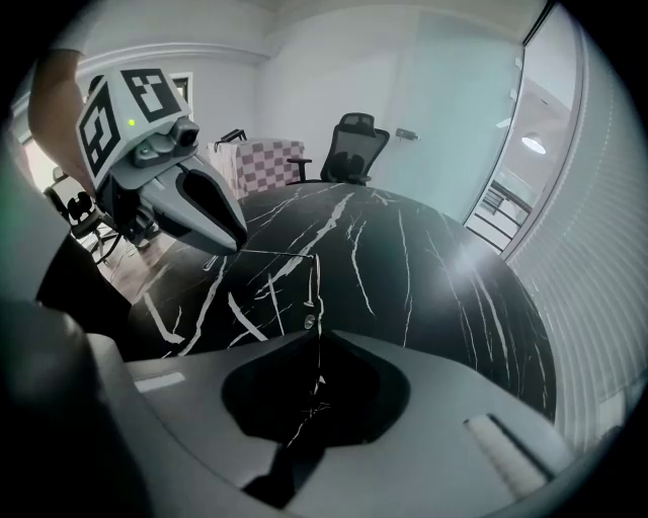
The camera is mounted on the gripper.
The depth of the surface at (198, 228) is 10.8 cm.
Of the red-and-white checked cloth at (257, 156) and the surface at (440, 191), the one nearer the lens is the red-and-white checked cloth at (257, 156).
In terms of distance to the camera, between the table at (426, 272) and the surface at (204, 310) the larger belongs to the table at (426, 272).
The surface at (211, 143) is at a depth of 111.6 cm.
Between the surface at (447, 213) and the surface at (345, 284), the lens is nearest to the surface at (345, 284).
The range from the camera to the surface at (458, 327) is 15.2 cm.
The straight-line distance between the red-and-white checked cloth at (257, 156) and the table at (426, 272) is 125.6 cm.
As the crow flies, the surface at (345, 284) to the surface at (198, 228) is 16.7 cm.
